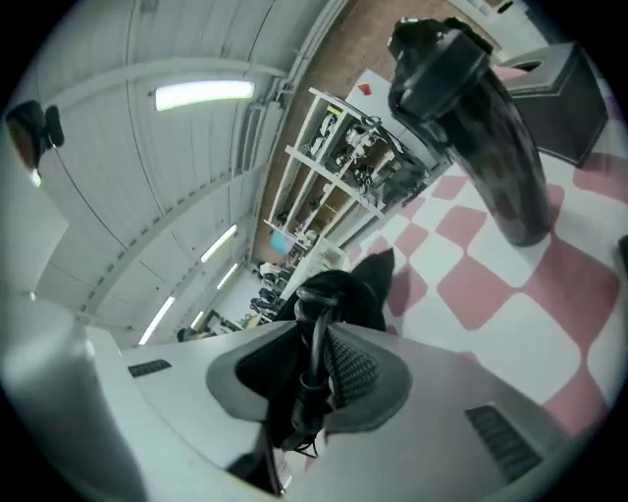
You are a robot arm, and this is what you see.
[request] From the camera, how far is the spot at pixel (255, 191), in feet? Answer in JSON.
[reply] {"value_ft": 13.1}
[request] From the camera, how far is the spot at pixel (325, 188), in feet? Answer in JSON.
[reply] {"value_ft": 8.2}
[request] From the camera, how far is the spot at pixel (187, 234), in feet? Answer in JSON.
[reply] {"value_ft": 8.3}
